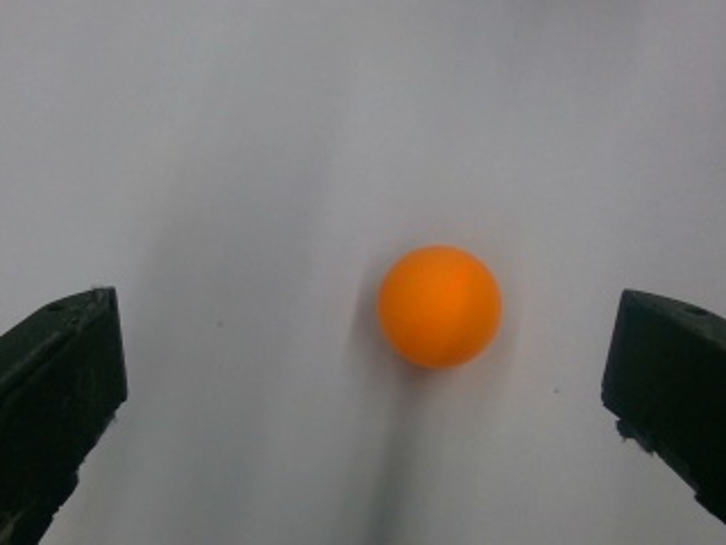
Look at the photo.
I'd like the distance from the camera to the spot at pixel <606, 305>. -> 18.3 centimeters, roughly.
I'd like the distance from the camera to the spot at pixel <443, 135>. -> 20.6 centimeters, roughly.
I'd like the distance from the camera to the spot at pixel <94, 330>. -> 7.2 centimeters, roughly.
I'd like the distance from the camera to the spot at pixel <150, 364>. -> 19.3 centimeters, roughly.
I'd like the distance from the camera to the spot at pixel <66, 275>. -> 20.8 centimeters, roughly.
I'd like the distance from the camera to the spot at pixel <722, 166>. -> 19.1 centimeters, roughly.
